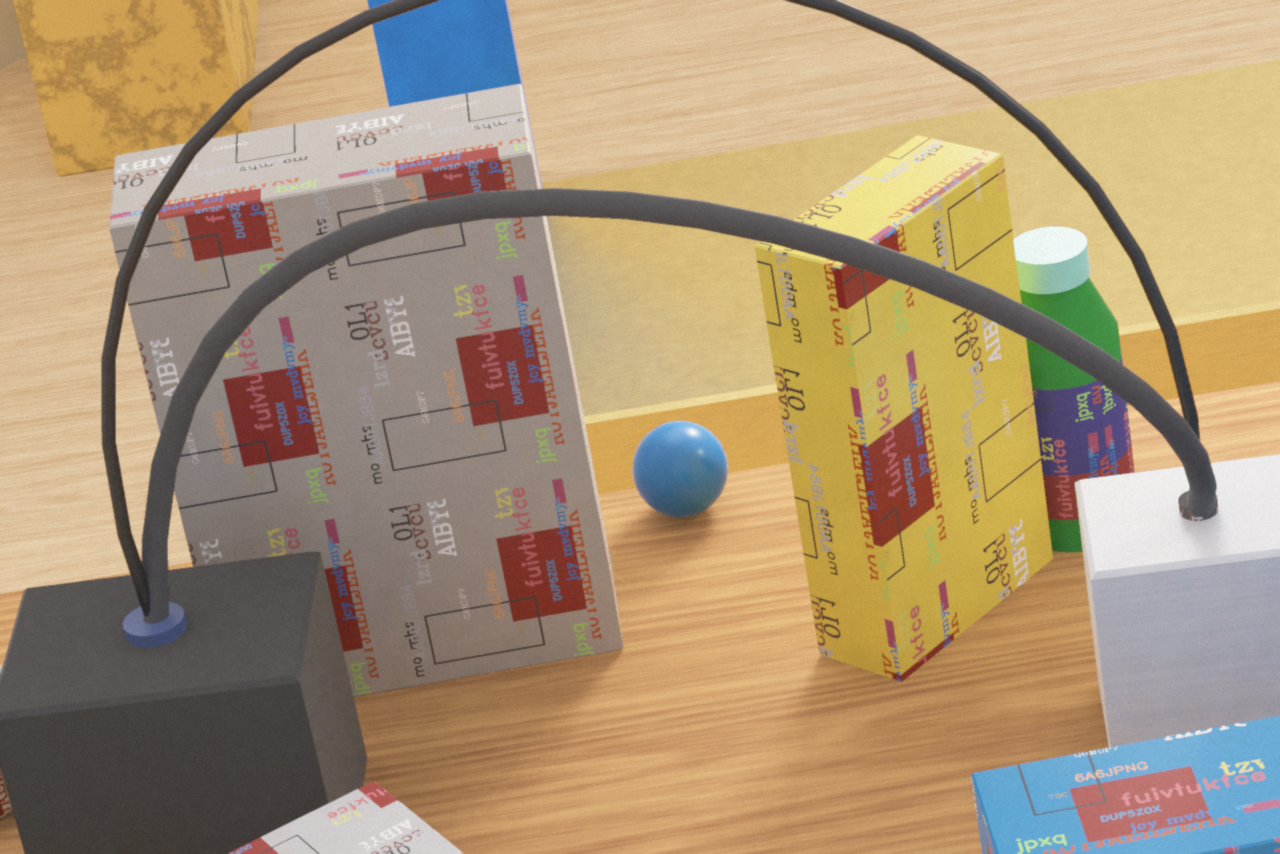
Q1. Say which is more distant from the camera: the box at x=382, y=387 or the point at x=777, y=455.
A1. the point at x=777, y=455

Q2. Say which is more distant from the camera: the point at x=1133, y=789 or the ball at x=680, y=469.
A2. the ball at x=680, y=469

Q3. Say which is more distant from the camera: the point at x=234, y=756 or the point at x=600, y=350.
A3. the point at x=600, y=350

Q4. Say which is more distant from the camera: the point at x=340, y=805 or the point at x=603, y=462.
A4. the point at x=603, y=462

Q5. How far off is the point at x=416, y=542 from whoever took this picture? In m, please.
A5. 1.51m

Q6. Report the point-to-point distance between the ball at x=680, y=469 and the box at x=382, y=387. In m, please.
A6. 0.17m

